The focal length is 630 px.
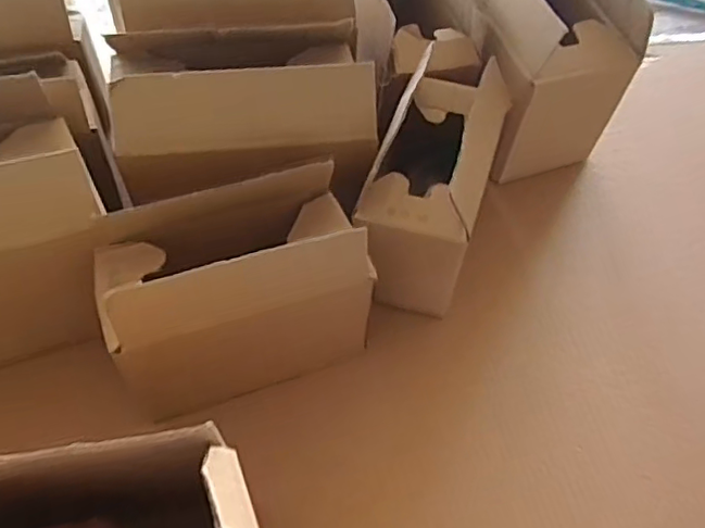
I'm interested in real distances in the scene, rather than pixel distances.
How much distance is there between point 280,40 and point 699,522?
2.121ft

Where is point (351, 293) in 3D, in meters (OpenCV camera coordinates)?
(0.000, 0.022, 0.516)

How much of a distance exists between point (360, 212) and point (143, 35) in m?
0.261

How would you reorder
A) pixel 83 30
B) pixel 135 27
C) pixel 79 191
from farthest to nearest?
pixel 83 30, pixel 135 27, pixel 79 191

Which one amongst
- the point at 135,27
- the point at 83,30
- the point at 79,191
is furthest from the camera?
the point at 83,30

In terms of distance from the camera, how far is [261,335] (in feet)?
1.718

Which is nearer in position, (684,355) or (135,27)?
(135,27)

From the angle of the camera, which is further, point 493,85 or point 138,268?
point 493,85

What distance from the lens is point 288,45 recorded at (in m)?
0.599

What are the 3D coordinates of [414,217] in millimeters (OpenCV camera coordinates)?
(53, -41, 532)

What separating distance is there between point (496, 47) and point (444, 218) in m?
0.232

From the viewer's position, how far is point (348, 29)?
22.88 inches

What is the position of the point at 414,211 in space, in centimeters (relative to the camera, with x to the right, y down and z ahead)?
(5.4, -4.7, 53.5)

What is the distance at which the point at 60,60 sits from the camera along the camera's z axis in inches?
23.40

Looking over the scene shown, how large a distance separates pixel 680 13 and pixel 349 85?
7.266 ft

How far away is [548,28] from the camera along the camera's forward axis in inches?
22.58

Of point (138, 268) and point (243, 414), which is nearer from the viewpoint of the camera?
point (138, 268)

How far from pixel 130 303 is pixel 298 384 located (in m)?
0.271

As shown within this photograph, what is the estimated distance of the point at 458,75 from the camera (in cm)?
65.9

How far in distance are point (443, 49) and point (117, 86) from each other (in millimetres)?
333

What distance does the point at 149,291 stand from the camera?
0.438 meters

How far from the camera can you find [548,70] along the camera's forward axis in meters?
0.588

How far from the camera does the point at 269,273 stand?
1.531 feet
